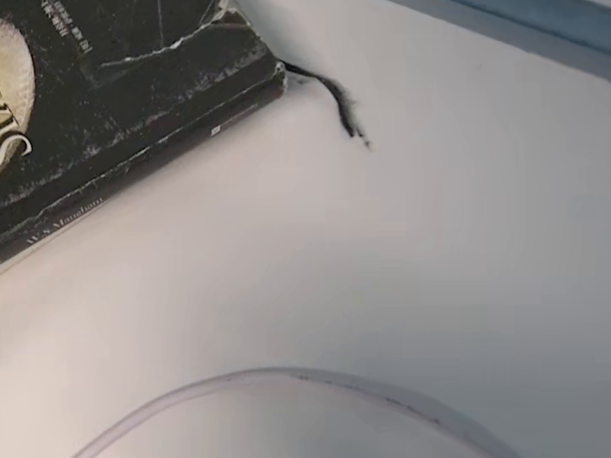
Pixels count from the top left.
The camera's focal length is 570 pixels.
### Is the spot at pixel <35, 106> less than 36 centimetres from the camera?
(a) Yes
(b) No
a

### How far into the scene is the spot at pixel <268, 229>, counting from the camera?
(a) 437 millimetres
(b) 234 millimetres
b

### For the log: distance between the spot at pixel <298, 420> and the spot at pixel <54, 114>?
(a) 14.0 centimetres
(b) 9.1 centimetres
a

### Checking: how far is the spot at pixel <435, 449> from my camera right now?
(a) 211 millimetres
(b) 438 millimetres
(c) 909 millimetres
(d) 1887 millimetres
a

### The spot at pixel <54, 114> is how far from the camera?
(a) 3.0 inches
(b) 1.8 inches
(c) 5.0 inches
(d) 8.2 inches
d

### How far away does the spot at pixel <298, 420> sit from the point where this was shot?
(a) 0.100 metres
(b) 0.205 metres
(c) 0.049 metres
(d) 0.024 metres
b

